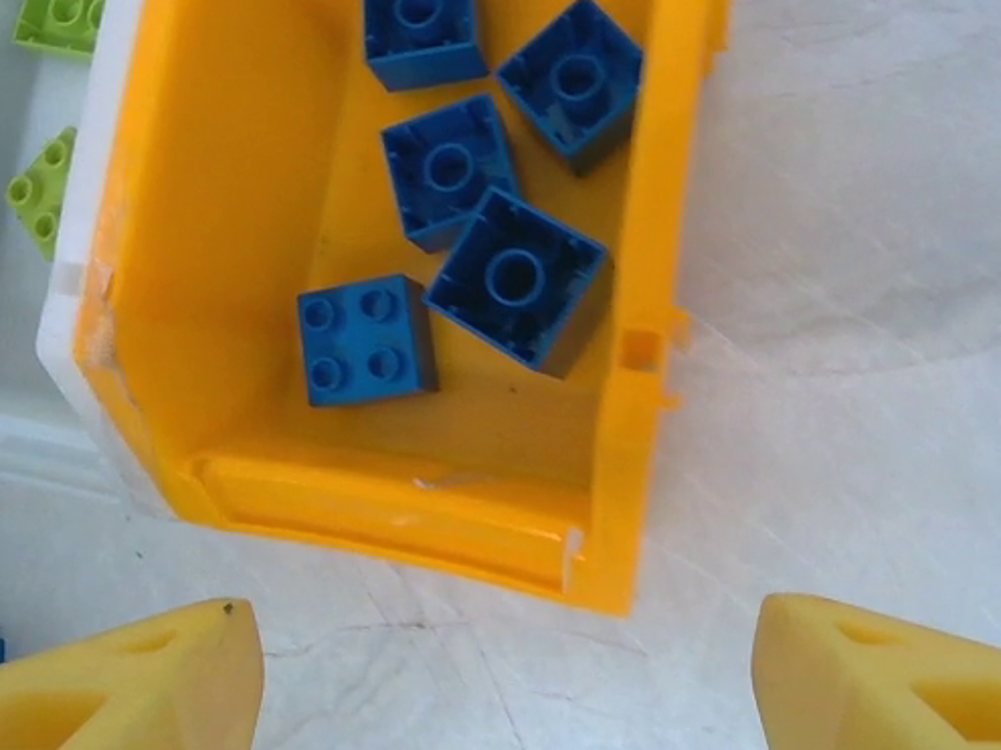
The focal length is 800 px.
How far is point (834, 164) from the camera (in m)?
0.208
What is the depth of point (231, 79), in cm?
19.1
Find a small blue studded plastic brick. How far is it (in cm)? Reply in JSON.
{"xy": [423, 29], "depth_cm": 21.6}
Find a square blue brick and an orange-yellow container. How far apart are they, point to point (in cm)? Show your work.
Square blue brick: at (365, 328), depth ≈ 21.1 cm
Orange-yellow container: at (247, 197), depth ≈ 20.3 cm
Offset in the image plane ≈ 4.4 cm
Depth offset = 21.1 - 20.3 = 0.8 cm
Straight-line distance = sqrt(offset in the image plane^2 + depth offset^2) = sqrt(4.4^2 + 0.8^2) = 4.5 cm
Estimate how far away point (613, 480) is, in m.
0.147
